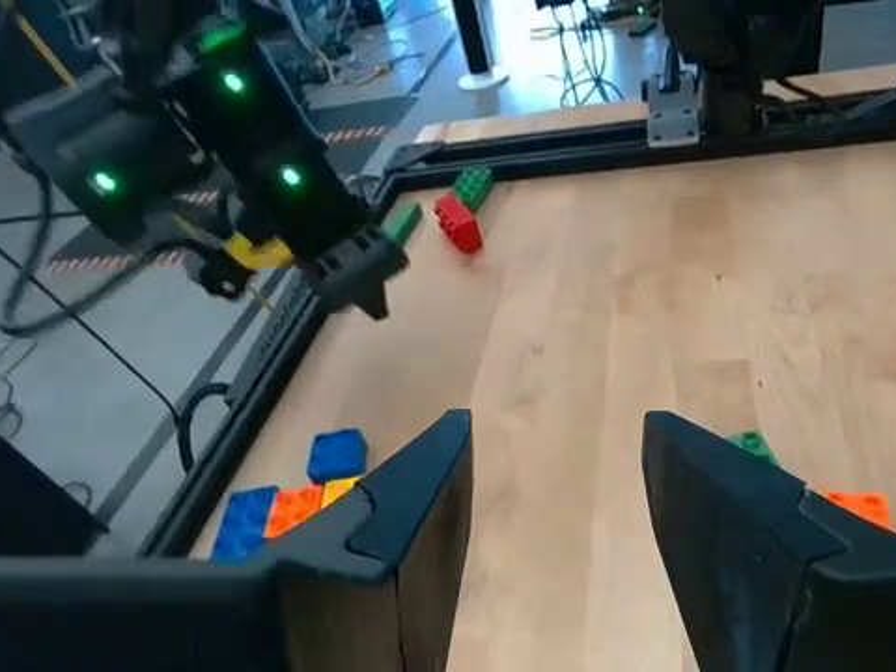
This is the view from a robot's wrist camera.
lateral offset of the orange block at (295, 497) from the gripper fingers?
The left/right gap between the gripper fingers and the orange block at (295, 497) measures 14.0cm to the left.

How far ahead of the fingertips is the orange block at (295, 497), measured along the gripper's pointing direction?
The gripper's remaining advance to be level with the orange block at (295, 497) is 21.9cm.

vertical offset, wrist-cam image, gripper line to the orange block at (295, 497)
In the wrist camera image, the vertical offset of the orange block at (295, 497) from the gripper's pointing line is 16.1cm down.

